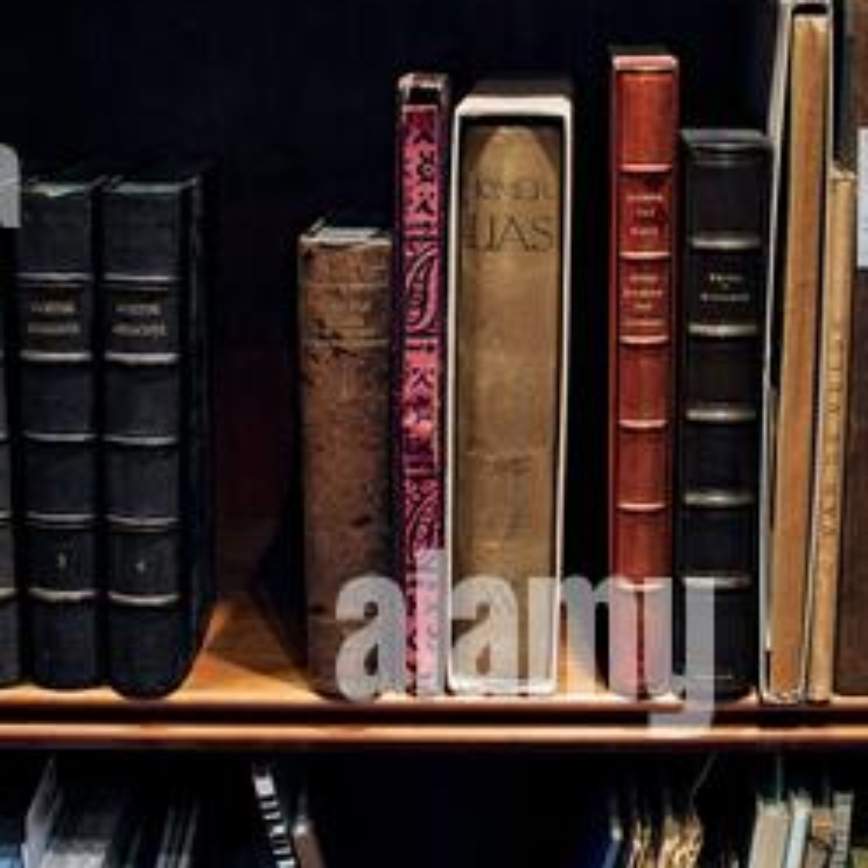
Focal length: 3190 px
I need the actual distance from the black leather book located at (x=719, y=397) to the spot at pixel (x=43, y=236), not the on-screen one. In m, please.
0.32 metres.
Depth reading at the red leather book located at (x=638, y=365) in m?
1.48 metres.
Checking: how far is the black leather book located at (x=719, y=397) from my camera right now in m?
1.49 metres.
How far off is the book with marbled edges located at (x=421, y=362) from whoever took this picture in m?
1.47 metres.
Which sits closer to the camera, the spot at pixel (x=505, y=789) or the cream colored book located at (x=834, y=432), in this frame?
The cream colored book located at (x=834, y=432).
From the camera, how far is the spot at pixel (x=1, y=201) in m?
1.46 metres.
Camera-to-spot at pixel (x=635, y=376) range in m?
1.48 metres.
If I drew a straight line from the book with marbled edges located at (x=421, y=362) to the cream colored book located at (x=834, y=432), how long would it be in m?
0.20 metres.
